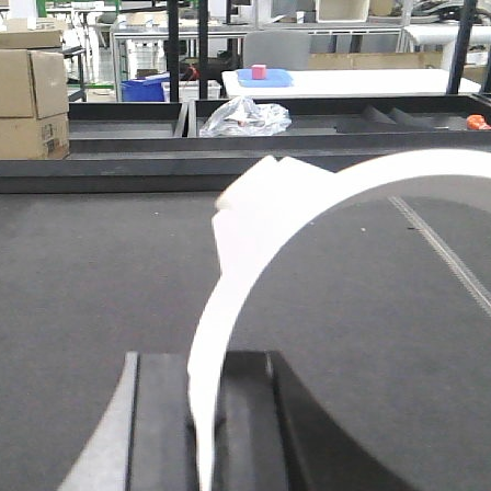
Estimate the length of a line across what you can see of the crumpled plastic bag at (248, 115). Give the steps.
Actual size ≈ 27.8 cm
Opposite edges: (208, 117), (289, 115)
Apparent size = sqrt((289 - 208)^2 + (117 - 115)^2) = 81 px
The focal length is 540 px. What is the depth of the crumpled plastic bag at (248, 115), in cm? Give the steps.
Depth = focal length * actual size / apparent size = 540 * 27.8 / 81 = 185.3 cm
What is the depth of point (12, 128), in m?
1.124
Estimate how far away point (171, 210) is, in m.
1.069
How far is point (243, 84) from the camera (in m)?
2.381
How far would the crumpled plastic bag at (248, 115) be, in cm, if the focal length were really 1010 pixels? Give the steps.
Depth = focal length * actual size / apparent size = 1010 * 27.8 / 81 = 346.6 cm
